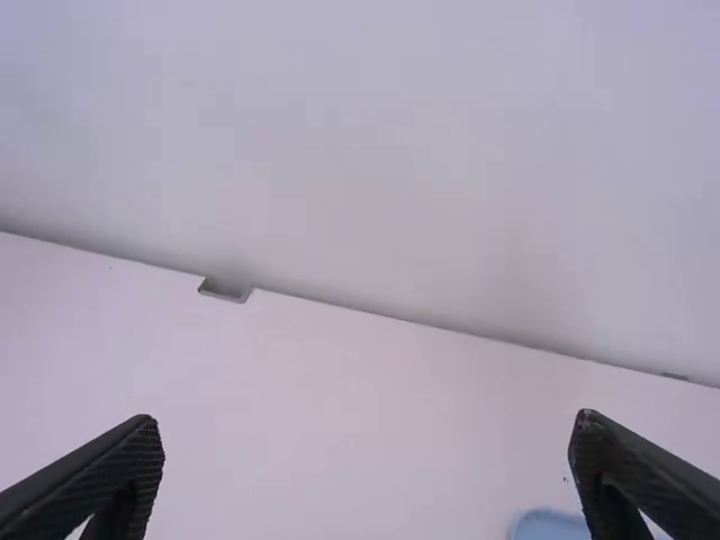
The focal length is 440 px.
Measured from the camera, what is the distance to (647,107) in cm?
36.7

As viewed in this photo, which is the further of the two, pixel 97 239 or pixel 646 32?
pixel 97 239

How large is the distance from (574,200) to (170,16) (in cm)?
42.1

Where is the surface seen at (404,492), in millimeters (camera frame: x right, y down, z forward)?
(39, 197, 399)

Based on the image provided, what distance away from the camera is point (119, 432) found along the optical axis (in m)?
0.082

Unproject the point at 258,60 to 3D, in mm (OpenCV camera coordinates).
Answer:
(-97, -202, 411)

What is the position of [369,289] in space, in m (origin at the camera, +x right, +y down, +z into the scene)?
(0.011, 0.018, 0.567)

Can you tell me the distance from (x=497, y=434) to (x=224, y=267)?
396 mm

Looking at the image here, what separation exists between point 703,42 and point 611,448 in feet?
1.283

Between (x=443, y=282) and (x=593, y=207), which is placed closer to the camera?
(x=593, y=207)

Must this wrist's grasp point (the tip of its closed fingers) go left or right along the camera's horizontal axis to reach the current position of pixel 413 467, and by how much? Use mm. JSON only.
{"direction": "right", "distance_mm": 49}

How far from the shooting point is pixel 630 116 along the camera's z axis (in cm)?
37.4

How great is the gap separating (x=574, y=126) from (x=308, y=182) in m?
0.267

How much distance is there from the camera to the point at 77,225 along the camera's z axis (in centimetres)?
60.5

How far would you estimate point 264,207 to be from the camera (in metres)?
0.520

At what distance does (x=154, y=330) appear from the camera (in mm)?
507

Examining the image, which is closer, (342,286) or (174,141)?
(174,141)

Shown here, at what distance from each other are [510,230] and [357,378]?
0.757 feet

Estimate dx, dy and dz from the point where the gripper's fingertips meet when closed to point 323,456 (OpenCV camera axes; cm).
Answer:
(-3.7, 13.7, 32.2)

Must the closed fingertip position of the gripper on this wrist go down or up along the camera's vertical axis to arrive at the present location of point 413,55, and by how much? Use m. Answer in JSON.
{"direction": "up", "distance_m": 0.225}

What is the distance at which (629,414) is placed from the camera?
48.7 cm

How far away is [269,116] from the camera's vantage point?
17.51 inches

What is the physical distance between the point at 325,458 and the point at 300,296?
0.240 metres

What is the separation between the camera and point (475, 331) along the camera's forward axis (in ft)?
1.886

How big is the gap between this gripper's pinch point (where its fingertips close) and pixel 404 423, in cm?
37.9

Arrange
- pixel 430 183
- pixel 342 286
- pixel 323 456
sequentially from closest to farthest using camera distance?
pixel 323 456
pixel 430 183
pixel 342 286

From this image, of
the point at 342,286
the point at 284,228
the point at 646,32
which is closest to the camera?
the point at 646,32
